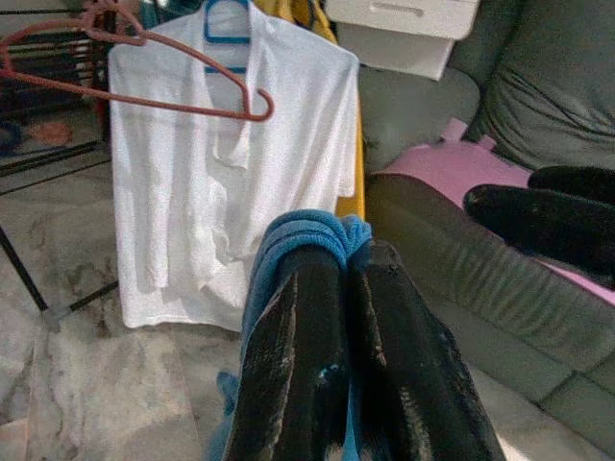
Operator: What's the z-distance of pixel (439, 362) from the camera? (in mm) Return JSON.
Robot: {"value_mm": 61}
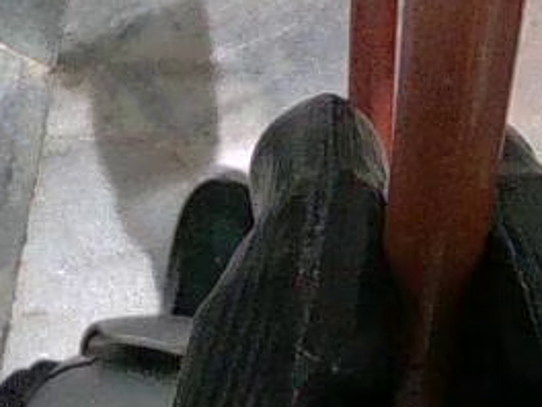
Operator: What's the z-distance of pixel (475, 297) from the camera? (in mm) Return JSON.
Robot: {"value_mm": 71}
